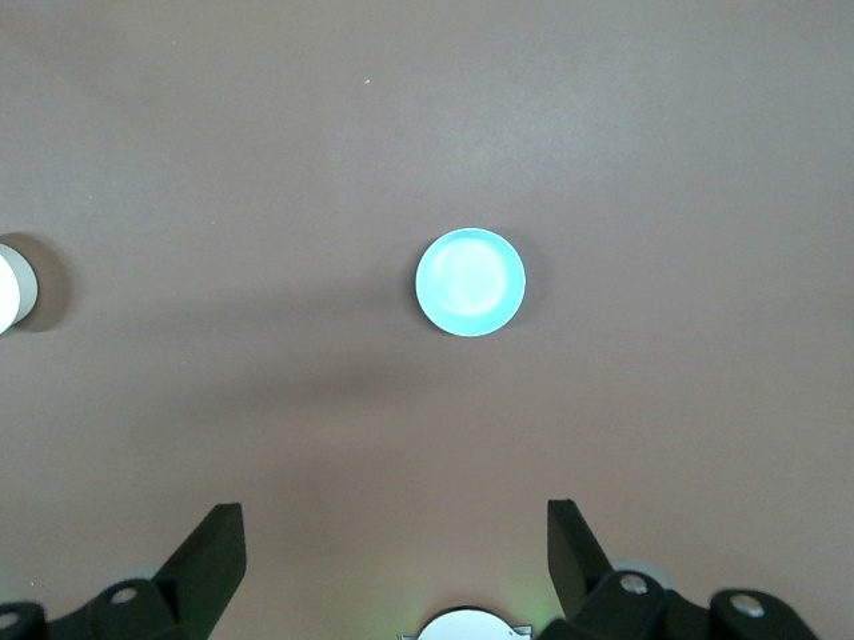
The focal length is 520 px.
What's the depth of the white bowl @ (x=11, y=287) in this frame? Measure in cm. 56.1
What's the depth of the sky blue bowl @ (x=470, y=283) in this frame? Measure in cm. 60.0
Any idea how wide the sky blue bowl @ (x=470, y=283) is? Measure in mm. 125
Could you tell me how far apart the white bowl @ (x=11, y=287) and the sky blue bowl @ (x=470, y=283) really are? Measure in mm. 508
